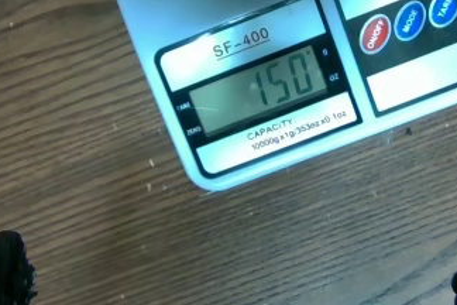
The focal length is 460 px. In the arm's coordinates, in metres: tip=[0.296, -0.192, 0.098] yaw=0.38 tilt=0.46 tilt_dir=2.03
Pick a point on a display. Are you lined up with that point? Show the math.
Display: pixel (285, 81)
Spot straight below the gripper: (260, 181)
Gap right in the picture: about 0.010 m
Gap up in the picture: about 0.040 m
Picture right, in the arm's axes = (cos(yaw), sin(yaw)) = (cos(0.38), sin(0.38)) = (0.929, 0.371)
Picture up, in the arm's axes = (-sin(yaw), cos(yaw)) = (-0.371, 0.929)
Move = gap right * picture right + gap up * picture up = 0.010 * (0.929, 0.371) + 0.040 * (-0.371, 0.929) = (-0.006, 0.041) m
Target = tip + move = (0.296, -0.192) + (-0.006, 0.041) = (0.290, -0.151) m
Distance to move = sqrt((-0.006)^2 + 0.041^2) = 0.041 m
Lined up (within 0.02 m)? 0.041 >= 0.02, so no
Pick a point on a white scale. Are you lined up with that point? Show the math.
White scale: pixel (306, 47)
Spot straight below the gripper: (260, 181)
Gap right in the picture: about 0.017 m
Gap up in the picture: about 0.053 m
Picture right, in the arm's axes = (cos(yaw), sin(yaw)) = (cos(0.38), sin(0.38)) = (0.929, 0.371)
Picture up, in the arm's axes = (-sin(yaw), cos(yaw)) = (-0.371, 0.929)
Move = gap right * picture right + gap up * picture up = 0.017 * (0.929, 0.371) + 0.053 * (-0.371, 0.929) = (-0.004, 0.056) m
Target = tip + move = (0.296, -0.192) + (-0.004, 0.056) = (0.292, -0.136) m
Distance to move = sqrt((-0.004)^2 + 0.056^2) = 0.056 m
Lined up (within 0.02 m)? 0.056 >= 0.02, so no
